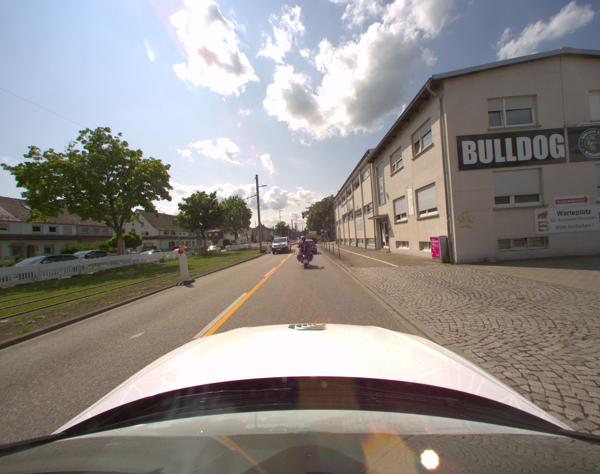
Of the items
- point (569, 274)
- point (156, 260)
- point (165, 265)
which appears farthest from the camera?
point (156, 260)

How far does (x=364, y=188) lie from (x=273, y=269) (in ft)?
47.5

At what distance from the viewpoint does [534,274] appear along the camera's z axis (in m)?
6.50

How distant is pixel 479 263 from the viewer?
346 inches

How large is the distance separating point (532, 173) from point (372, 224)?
1191 cm

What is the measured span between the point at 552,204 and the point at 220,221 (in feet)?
115

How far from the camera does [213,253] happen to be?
36585 millimetres

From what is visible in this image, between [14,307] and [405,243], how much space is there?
17313 mm

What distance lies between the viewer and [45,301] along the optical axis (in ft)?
26.6

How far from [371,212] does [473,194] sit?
1148 cm

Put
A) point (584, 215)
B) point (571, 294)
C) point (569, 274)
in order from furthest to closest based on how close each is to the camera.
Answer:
point (584, 215) → point (569, 274) → point (571, 294)

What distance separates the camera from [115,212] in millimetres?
20123

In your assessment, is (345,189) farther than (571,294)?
Yes

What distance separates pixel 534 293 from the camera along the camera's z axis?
4.70 m

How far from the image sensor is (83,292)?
941 cm

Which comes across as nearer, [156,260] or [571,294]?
[571,294]

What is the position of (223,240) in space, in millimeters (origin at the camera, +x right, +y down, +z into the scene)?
(-22377, 1077, 67971)

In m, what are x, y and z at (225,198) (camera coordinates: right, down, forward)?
(-17.10, -8.76, 53.48)

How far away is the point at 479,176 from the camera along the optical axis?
9217 mm

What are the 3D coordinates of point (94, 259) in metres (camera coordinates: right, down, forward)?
(-14.21, 1.56, 16.29)

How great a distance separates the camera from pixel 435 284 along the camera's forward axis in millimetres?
6229

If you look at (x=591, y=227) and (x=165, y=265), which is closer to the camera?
(x=591, y=227)

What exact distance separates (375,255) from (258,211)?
18790mm
